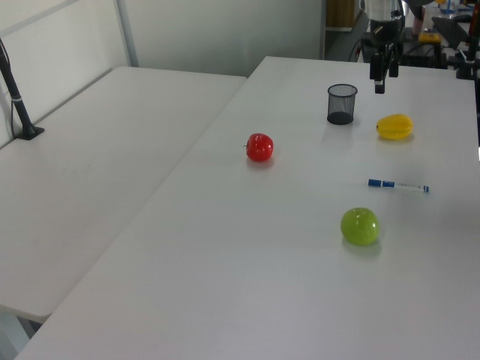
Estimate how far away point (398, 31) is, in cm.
99.6
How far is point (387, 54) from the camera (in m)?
1.031
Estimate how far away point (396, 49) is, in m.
1.051
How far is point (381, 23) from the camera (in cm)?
100.9
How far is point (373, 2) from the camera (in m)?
0.968
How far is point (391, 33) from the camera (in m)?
0.996
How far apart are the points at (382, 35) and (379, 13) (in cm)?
5.2
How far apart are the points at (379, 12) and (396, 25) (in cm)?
5.0
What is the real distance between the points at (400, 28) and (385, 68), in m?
0.091
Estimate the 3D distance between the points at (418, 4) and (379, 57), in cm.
15.8
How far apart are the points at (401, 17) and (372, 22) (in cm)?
6.3
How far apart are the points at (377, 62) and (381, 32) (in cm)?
6.4
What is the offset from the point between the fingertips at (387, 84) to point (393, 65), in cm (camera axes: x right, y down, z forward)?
1.8, -4.8, 0.9
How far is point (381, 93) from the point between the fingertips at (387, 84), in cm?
5.6
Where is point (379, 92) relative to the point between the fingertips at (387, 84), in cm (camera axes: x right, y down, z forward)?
-3.1, 2.7, -3.8
